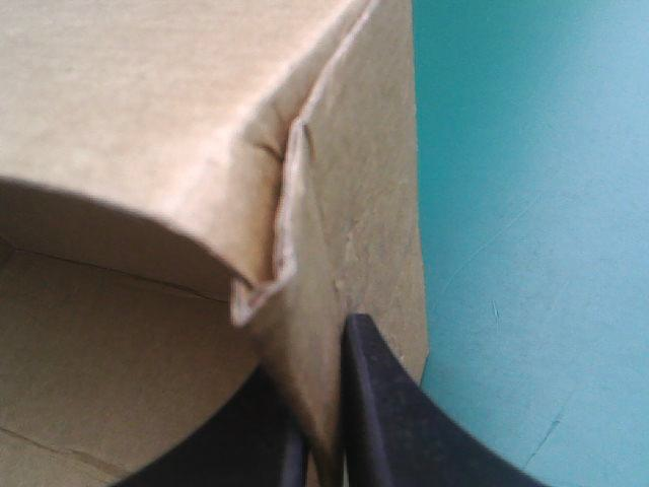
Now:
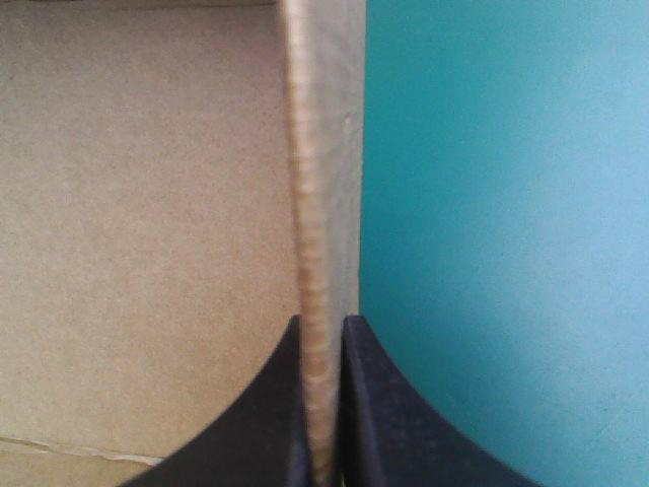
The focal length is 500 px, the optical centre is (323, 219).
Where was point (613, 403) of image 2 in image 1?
[529, 190]
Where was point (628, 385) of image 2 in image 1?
[547, 174]
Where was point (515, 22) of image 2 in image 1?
out of view
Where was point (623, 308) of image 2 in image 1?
[548, 112]
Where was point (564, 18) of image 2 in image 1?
out of view
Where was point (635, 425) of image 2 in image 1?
[551, 208]
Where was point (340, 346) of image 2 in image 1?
on the gripper
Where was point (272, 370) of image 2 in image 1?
on the gripper
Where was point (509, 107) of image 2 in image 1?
out of view
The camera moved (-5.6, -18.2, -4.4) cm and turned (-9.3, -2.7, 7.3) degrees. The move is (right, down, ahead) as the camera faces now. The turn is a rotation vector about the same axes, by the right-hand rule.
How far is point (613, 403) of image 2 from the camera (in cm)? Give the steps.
In image 1: (529, 190)
Lens distortion: small
Corrected for the turn = (529, 190) rotated by (9.3, 2.7, -7.3) degrees = (552, 77)
Shift in y = 77 - 403 = -326 px
Pixels from centre = 77 - 219 = -142 px
Depth = (focal length * move down - pixels from centre * move ahead) / shift = (500 * (-18.2) - (-142) * (-4.4)) / (-326) = (-9100 - 624.8) / (-326) = -9724.8 / (-326) = 29.8 cm
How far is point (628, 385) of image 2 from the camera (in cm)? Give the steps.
In image 1: (547, 174)
Lens distortion: small
Corrected for the turn = (547, 174) rotated by (9.3, 2.7, -7.3) degrees = (571, 57)
Shift in y = 57 - 385 = -328 px
Pixels from centre = 57 - 219 = -162 px
Depth = (focal length * move down - pixels from centre * move ahead) / shift = (500 * (-18.2) - (-162) * (-4.4)) / (-328) = (-9100 - 712.8) / (-328) = -9812.8 / (-328) = 29.9 cm
